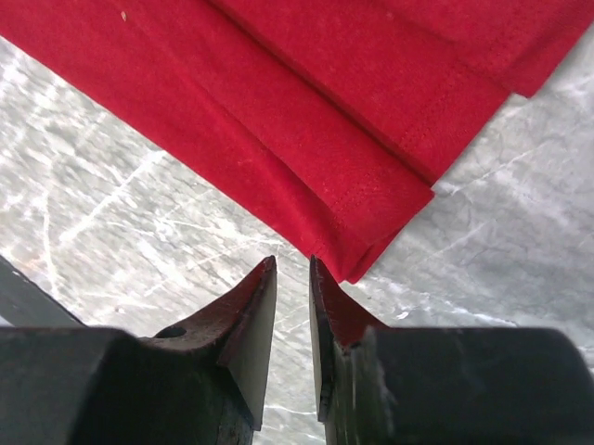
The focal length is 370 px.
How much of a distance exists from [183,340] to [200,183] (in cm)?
16.9

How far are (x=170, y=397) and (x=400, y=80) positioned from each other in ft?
0.475

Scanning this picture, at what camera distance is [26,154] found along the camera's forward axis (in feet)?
0.923

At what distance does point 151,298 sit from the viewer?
1.012ft

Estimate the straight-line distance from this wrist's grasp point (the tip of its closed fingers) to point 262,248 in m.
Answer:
0.085

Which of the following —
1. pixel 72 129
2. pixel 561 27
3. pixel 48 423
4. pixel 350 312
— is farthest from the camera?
pixel 72 129

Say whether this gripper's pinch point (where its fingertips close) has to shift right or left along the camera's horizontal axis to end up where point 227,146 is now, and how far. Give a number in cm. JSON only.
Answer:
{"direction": "left", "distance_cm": 3.7}

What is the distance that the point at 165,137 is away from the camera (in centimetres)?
21.7

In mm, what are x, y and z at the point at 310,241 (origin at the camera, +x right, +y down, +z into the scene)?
(3, 12, 202)

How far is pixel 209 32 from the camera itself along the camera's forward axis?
0.565 ft

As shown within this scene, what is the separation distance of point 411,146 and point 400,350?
0.143m

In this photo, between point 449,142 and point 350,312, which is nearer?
point 350,312

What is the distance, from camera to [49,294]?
0.384 meters

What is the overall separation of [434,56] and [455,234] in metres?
0.082

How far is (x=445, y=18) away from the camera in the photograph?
133 mm

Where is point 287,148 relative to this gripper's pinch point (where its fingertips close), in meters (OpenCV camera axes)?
(-0.003, -0.054, 0.032)

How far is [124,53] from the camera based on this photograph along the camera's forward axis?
198mm

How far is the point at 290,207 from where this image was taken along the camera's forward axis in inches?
7.88

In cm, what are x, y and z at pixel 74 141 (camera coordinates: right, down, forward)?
(-16.1, -5.6, 25.3)

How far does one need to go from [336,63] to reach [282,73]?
0.027 metres

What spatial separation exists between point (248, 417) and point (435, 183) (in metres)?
0.125

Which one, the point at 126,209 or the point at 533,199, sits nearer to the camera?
the point at 533,199

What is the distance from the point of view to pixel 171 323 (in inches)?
12.38

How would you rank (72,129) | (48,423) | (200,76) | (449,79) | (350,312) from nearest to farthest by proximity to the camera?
(48,423) → (350,312) → (449,79) → (200,76) → (72,129)

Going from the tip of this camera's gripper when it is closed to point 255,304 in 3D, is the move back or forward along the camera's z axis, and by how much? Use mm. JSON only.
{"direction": "back", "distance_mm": 46}

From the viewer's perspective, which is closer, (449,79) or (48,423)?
(48,423)

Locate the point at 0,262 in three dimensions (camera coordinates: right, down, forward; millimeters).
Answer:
(-329, 46, 391)
